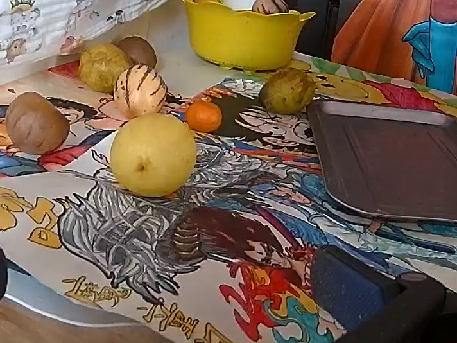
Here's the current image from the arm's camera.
> After trading the spots of the big yellow lemon near [153, 155] and the brown kiwi near [36, 123], which way would the brown kiwi near [36, 123] have moved in the picture, right or left?
a) right
b) left
a) right
> Starting from the middle of the photo, should the arm slide right or left to avoid the brown kiwi near [36, 123]?
a) right
b) left
a) right
> Sweeping a sheet leftward across the whole view, which ends up covered first: the big yellow lemon near [153, 155] or the green mango near [287, 90]?
a) the green mango
b) the big yellow lemon
a) the green mango
> Project the centers of the green mango near [287, 90] and the striped cream melon near [139, 90] onto the image's horizontal axis. Which end of the resulting interval, right or left, comes from the striped cream melon near [139, 90]?
a) left
b) right
a) left
